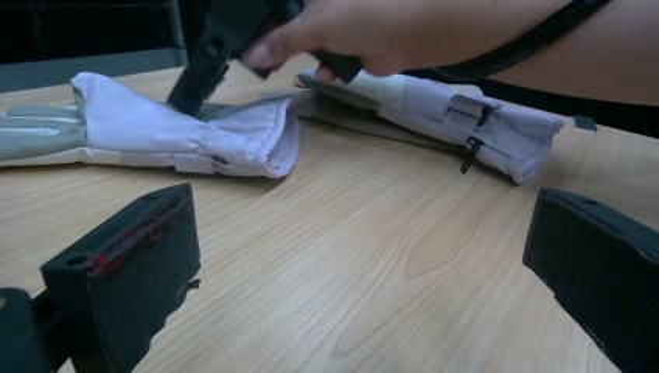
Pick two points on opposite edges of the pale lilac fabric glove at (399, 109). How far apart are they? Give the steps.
Actual span ≈ 23.8 cm
Opposite edges: (297, 78), (546, 154)
Span in pixels = sqrt((546 - 297)^2 + (154 - 78)^2) = 260 px
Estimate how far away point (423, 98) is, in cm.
30.3
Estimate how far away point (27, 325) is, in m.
0.049
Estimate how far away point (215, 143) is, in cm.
22.6
